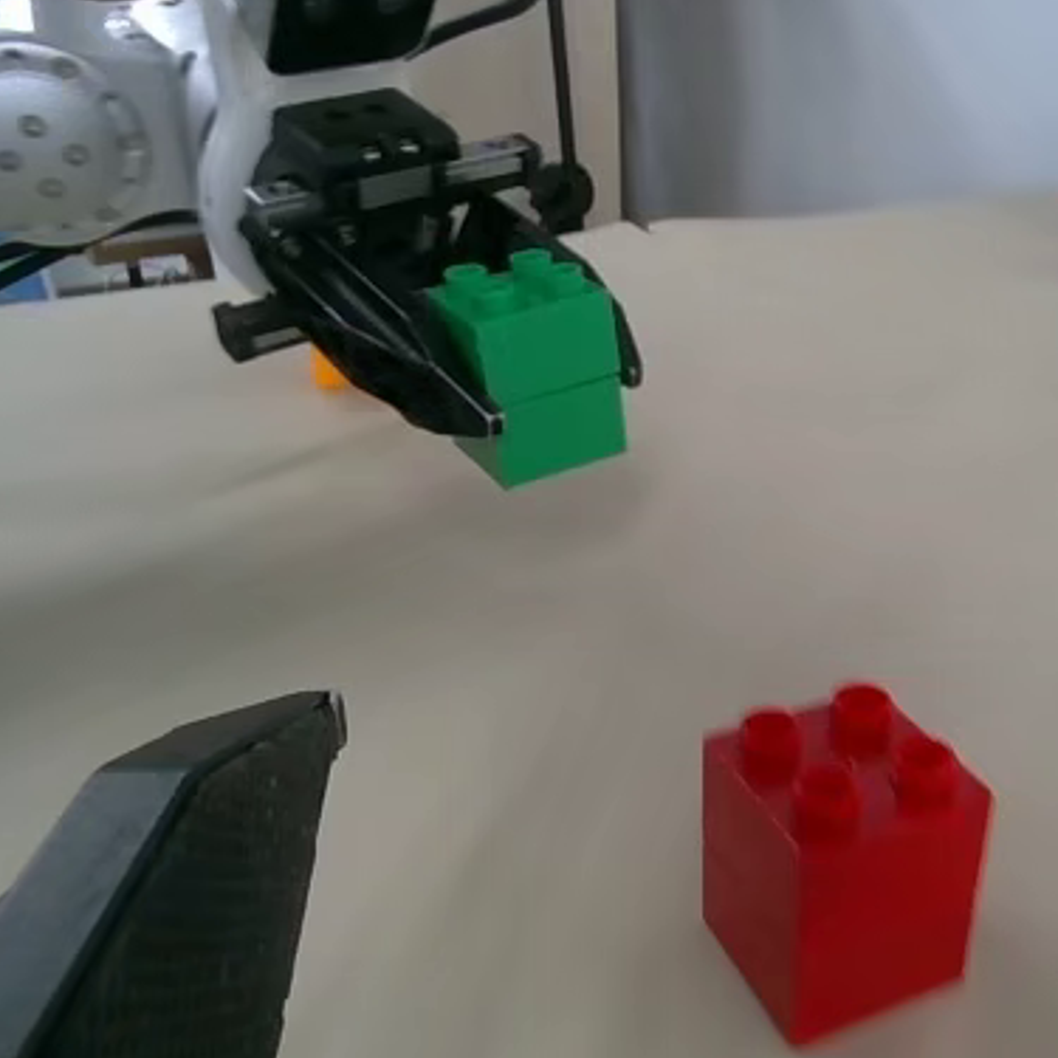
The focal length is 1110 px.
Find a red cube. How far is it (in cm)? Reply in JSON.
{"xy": [842, 819], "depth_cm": 14.7}
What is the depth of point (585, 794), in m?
0.22
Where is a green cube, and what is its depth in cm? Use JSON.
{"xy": [571, 427], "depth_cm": 25.9}
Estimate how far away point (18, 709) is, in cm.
24.8
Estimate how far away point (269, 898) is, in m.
0.08
